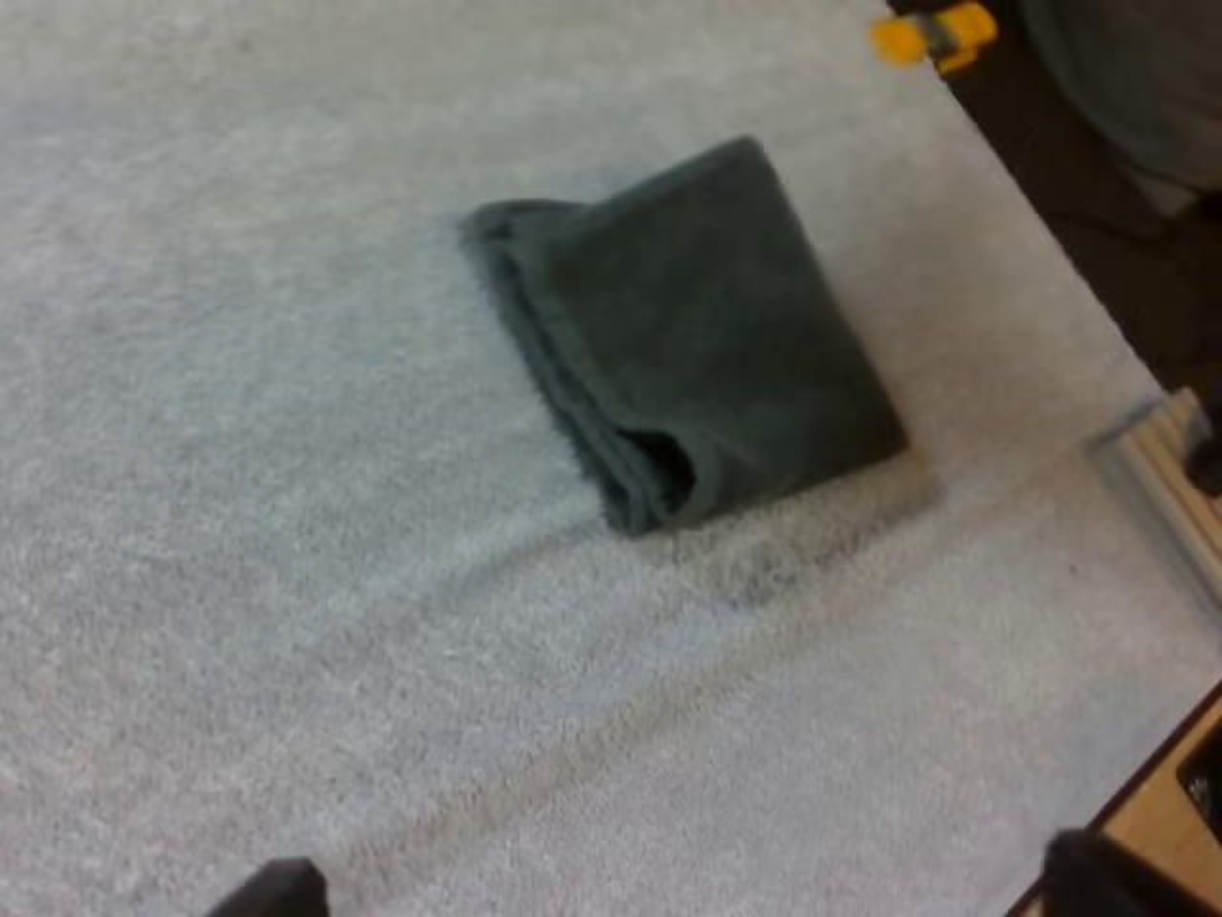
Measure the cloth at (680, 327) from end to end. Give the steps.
True size ≈ 13.6 cm
Edge pixels: (615, 196), (766, 499)
Size in the image = √((766 - 615)² + (499 - 196)²) = 339 px
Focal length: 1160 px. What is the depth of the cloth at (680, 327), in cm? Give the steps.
Depth = focal length × true size / size in the image = 1160 × 13.6 / 339 = 46.5 cm
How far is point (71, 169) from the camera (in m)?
0.356
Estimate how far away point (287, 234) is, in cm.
38.3
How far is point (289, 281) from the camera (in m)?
0.374
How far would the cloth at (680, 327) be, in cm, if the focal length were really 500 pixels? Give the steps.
Depth = focal length × true size / size in the image = 500 × 13.6 / 339 = 20.1 cm
